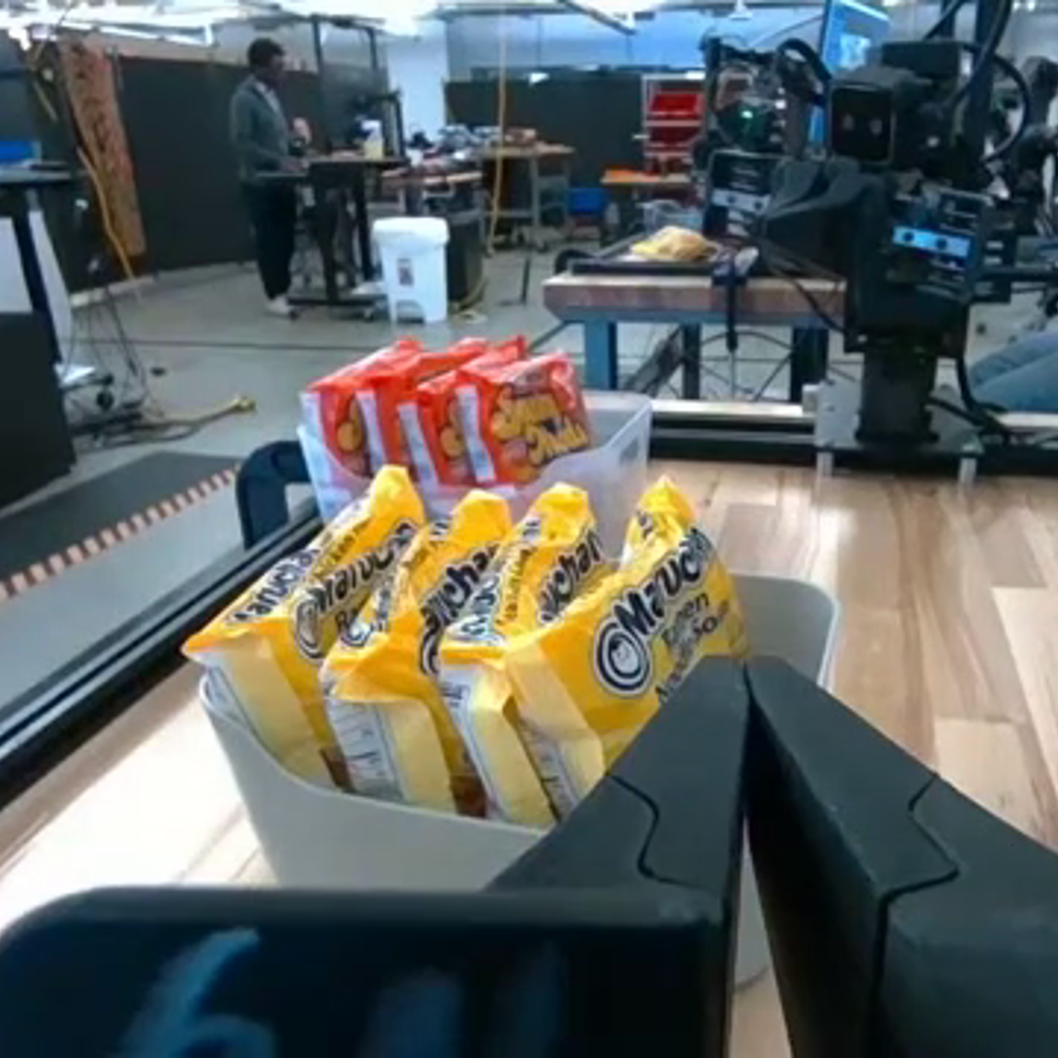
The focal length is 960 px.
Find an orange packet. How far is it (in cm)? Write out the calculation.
Pixel: (518, 398)
Edge pixels: (514, 362), (532, 481)
Size in pixels = sqrt((532 - 514)**2 + (481 - 362)**2) = 120 px
True size ~ 7.3 cm
Distance = focal length * true size / size in pixels = 960 * 7.3 / 120 = 58.4 cm
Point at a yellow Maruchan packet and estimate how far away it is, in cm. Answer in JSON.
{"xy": [401, 745], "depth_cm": 27.6}
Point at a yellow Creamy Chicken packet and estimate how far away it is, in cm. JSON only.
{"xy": [595, 671], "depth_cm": 26.7}
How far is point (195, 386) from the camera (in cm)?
444.8
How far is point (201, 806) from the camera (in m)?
0.372
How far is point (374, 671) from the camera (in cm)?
26.9
